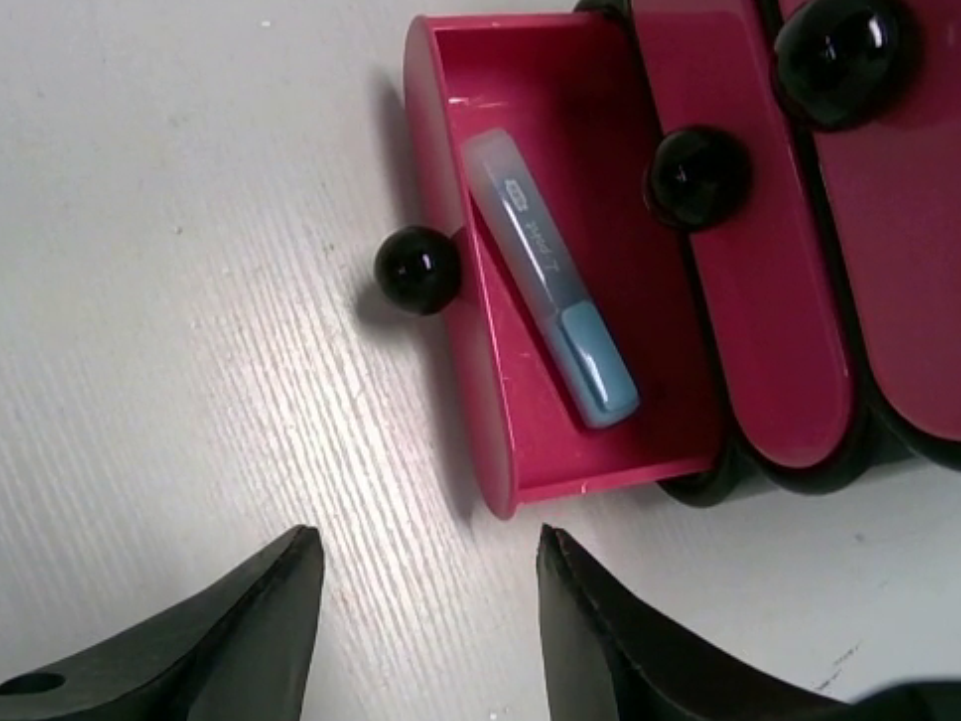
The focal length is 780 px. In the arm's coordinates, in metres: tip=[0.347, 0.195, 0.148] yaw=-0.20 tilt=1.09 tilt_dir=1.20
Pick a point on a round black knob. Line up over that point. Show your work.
Round black knob: at (846, 52)
Going straight down, the gripper lands at: (327, 569)
Gap right in the image ≈ 0.084 m
Gap up in the image ≈ 0.106 m
Image right, in the arm's axes = (cos(yaw), sin(yaw)) = (cos(-0.20), sin(-0.20)) = (0.980, -0.199)
Image up, in the arm's axes = (-sin(yaw), cos(yaw)) = (0.199, 0.980)
Move = gap right · image right + gap up · image up = 0.084 · (0.980, -0.199) + 0.106 · (0.199, 0.980) = (0.103, 0.087) m
New position = tip + move = (0.347, 0.195) + (0.103, 0.087) = (0.450, 0.282) m
Length of the move = √(0.103² + 0.087²) = 0.135 m
Lined up before the move (within 0.02 m)? 0.135 ≥ 0.02, so no
